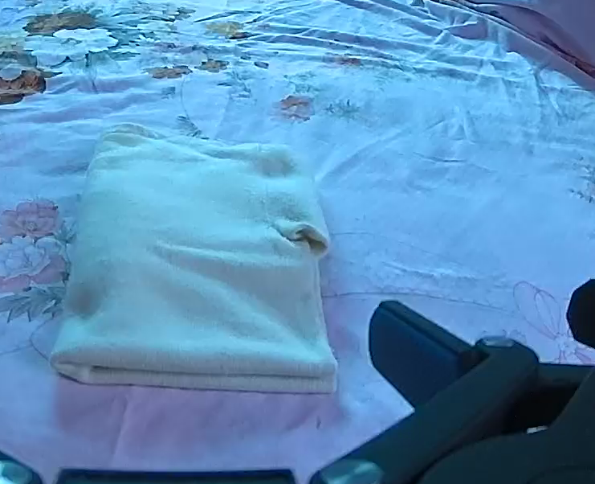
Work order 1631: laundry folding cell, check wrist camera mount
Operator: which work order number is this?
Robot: Work order 1631
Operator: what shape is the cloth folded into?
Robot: It's folded into a rough rectangle.
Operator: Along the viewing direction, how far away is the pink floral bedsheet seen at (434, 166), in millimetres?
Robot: 643 millimeters
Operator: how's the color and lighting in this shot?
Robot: It's daylight-bright enough to see clearly, but there's a strong bluish cast.
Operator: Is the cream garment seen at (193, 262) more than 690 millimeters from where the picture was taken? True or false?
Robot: false
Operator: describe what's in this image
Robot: A folded piece of pale fabric lies on a floral sheet, with dark gripper parts showing at the lower right and along the bottom edge.
